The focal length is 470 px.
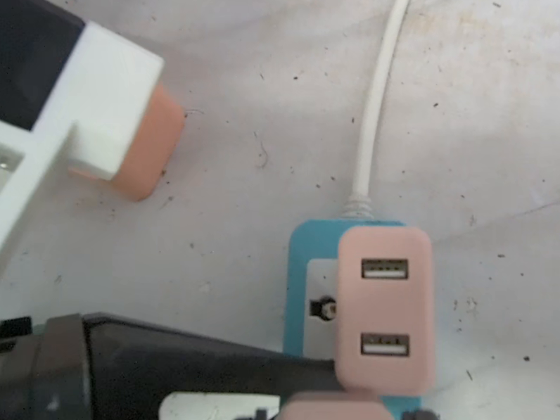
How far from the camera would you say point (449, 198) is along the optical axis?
0.658 ft

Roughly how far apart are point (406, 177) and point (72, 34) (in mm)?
141

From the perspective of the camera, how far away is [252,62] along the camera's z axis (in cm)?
23.4

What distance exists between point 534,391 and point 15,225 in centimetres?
18.2

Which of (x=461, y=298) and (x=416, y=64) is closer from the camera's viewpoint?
(x=461, y=298)

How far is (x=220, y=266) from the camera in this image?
215 mm

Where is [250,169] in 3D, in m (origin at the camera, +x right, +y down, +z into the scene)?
(-0.012, -0.018, 0.222)

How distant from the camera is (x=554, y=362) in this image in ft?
0.589

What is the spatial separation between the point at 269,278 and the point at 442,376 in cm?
8.0

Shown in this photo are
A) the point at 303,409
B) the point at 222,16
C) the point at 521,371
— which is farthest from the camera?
the point at 222,16

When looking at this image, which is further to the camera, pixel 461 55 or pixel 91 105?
pixel 461 55

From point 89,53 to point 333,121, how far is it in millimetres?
123

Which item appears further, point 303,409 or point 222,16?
point 222,16

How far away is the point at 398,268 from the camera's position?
12.4 cm

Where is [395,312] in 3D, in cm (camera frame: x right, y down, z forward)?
(3.1, 2.4, 12.2)

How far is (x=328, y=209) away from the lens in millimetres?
211

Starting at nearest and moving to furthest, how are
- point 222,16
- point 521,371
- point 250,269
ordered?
point 521,371 < point 250,269 < point 222,16

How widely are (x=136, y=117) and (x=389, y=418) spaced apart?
0.285 feet

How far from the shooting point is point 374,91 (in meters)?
0.215

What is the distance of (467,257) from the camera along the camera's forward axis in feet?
0.637

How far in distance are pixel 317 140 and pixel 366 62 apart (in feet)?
0.143

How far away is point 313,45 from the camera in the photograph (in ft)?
0.753

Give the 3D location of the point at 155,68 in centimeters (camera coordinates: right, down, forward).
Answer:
(-3.1, -3.4, 12.4)
